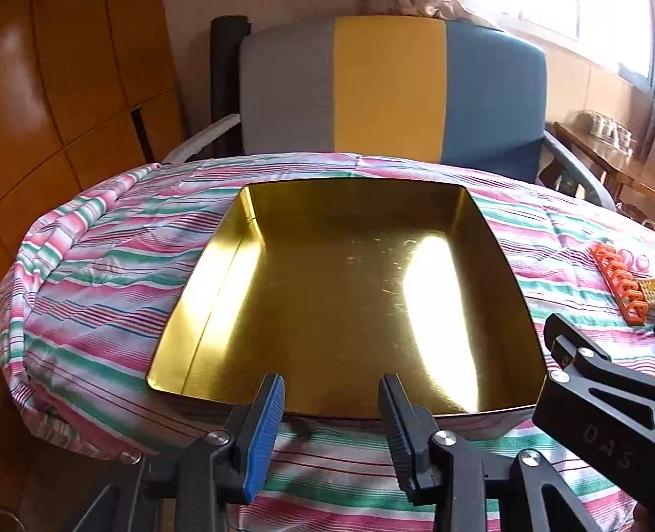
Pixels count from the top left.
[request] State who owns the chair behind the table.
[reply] Can't tell from the photo.
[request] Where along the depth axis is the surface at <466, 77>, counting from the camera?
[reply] Approximately 761 millimeters
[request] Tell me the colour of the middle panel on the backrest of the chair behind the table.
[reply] The middle panel of the backrest is yellow.
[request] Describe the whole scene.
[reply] A shiny, empty gold tray sits on a table covered with a striped pink, green and white cloth. A chair with a grey, yellow and blue backrest stands behind it, near wooden panelling and a bright window. Black gripper fingers reach in from the bottom and right edges, and an orange object lies on the cloth at the right.
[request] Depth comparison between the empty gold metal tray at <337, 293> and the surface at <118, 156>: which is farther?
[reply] The surface at <118, 156>
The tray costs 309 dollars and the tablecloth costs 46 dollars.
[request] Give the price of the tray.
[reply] 309 dollars.
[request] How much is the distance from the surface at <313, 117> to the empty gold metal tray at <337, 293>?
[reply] Approximately 893 millimeters
